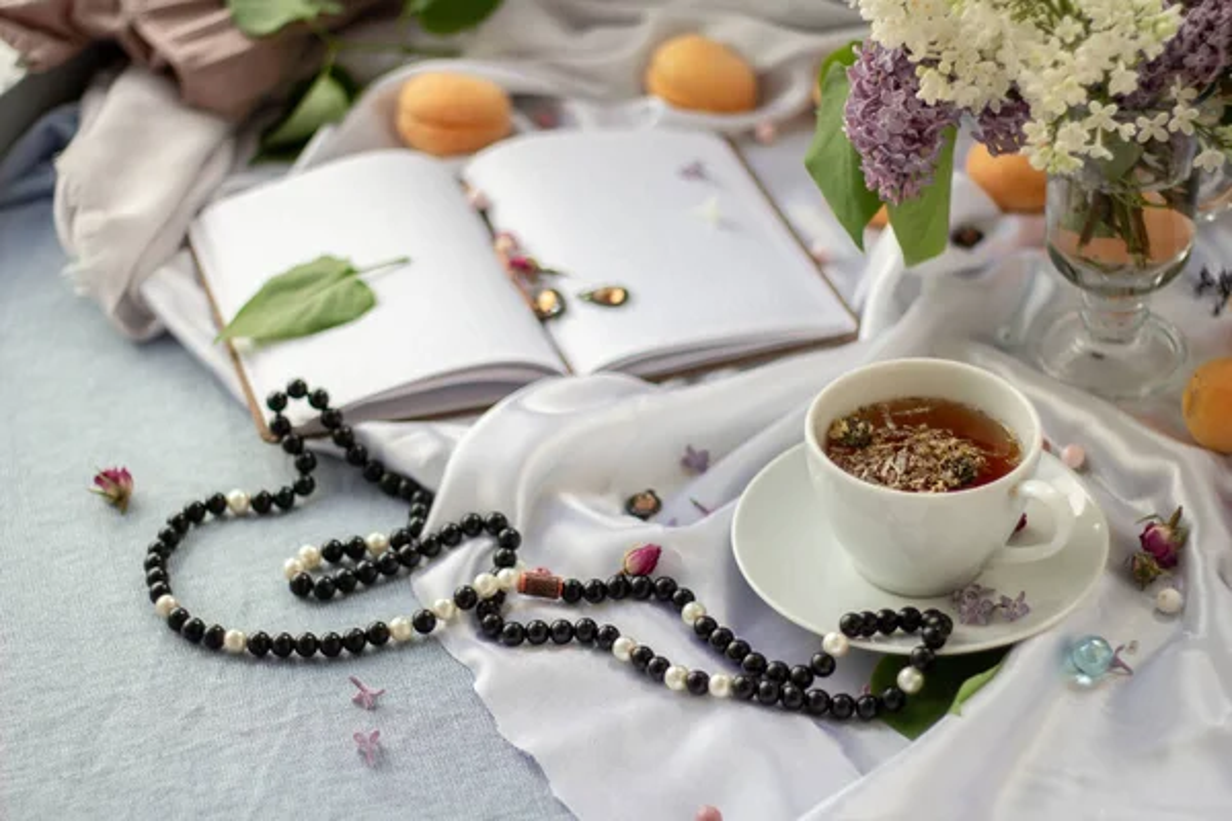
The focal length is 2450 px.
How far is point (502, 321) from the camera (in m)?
1.121
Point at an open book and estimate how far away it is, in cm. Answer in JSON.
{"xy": [467, 292], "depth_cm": 113.5}
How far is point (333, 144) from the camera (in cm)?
127.8
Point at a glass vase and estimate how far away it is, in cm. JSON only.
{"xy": [1120, 265], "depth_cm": 103.0}
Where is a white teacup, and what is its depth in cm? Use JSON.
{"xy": [931, 518], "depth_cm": 91.6}
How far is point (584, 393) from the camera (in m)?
1.086
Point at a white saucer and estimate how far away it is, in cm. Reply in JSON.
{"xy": [838, 590], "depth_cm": 96.9}
